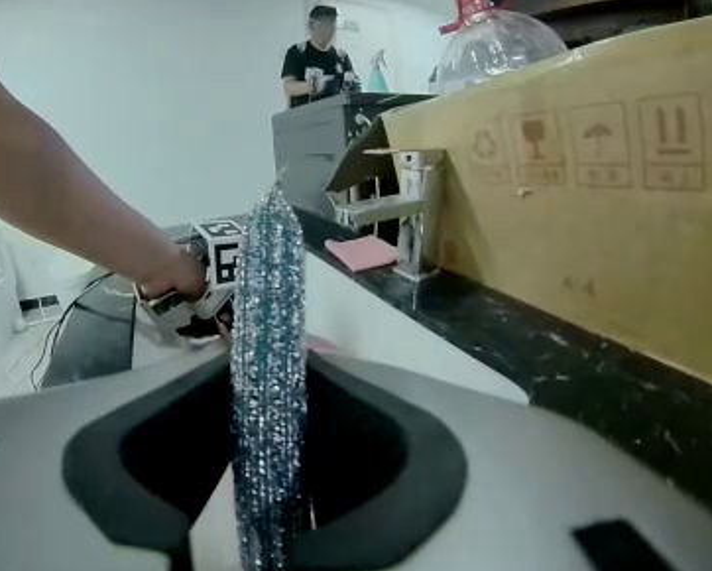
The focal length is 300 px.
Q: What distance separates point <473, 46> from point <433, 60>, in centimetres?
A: It comes to 322.2 cm.
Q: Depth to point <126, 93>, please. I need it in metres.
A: 1.372 m from the camera.
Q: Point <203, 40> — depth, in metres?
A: 1.514 m, roughly.
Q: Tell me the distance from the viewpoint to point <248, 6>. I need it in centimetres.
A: Approximately 158.0 cm.
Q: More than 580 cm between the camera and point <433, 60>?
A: nope
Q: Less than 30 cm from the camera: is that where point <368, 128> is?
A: nope
